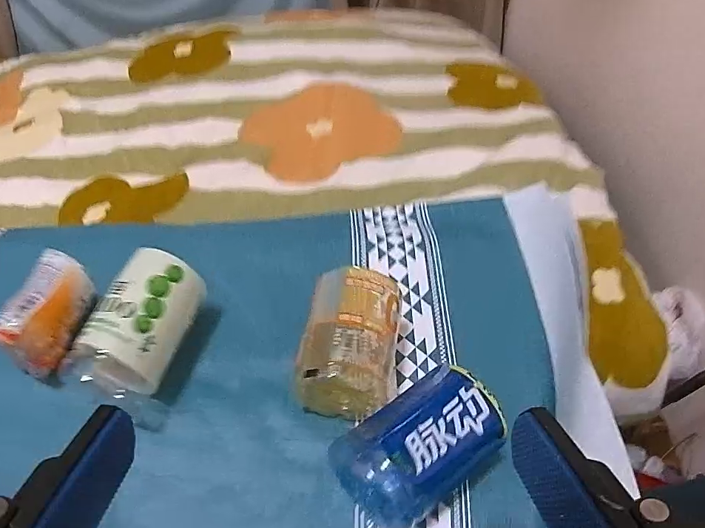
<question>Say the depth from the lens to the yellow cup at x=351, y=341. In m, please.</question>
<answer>0.256 m.</answer>
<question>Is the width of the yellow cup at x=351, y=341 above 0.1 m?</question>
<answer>No.</answer>
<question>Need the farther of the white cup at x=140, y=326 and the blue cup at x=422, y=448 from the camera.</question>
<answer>The white cup.</answer>
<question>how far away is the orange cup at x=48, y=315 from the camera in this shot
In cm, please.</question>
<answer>28.5 cm.</answer>
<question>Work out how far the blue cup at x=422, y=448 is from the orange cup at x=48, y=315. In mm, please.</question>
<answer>263 mm.</answer>
